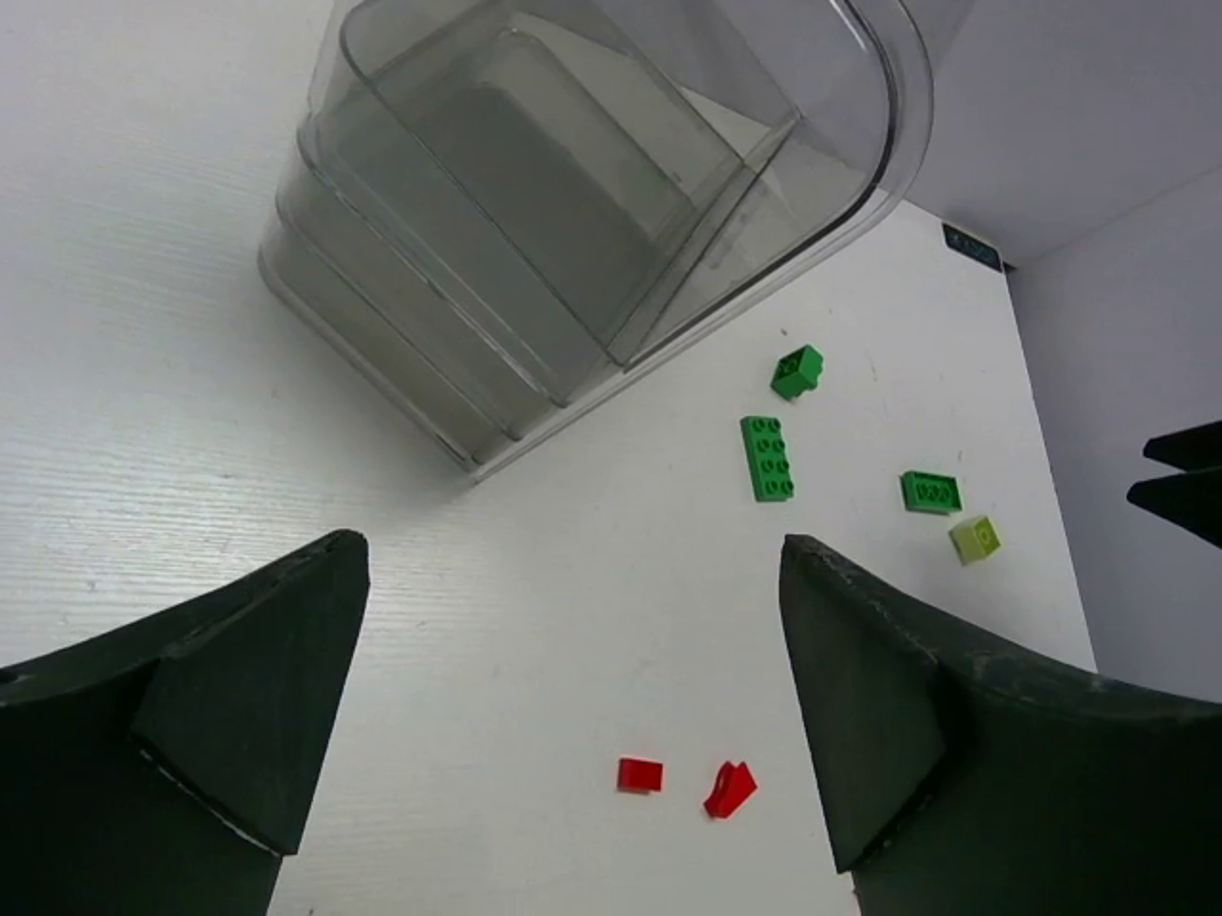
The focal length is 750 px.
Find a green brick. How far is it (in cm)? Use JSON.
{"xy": [760, 430], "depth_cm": 56.4}
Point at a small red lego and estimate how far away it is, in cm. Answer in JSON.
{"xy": [638, 773], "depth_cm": 43.2}
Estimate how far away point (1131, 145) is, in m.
0.733
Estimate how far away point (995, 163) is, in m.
0.752
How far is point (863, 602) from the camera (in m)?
0.104
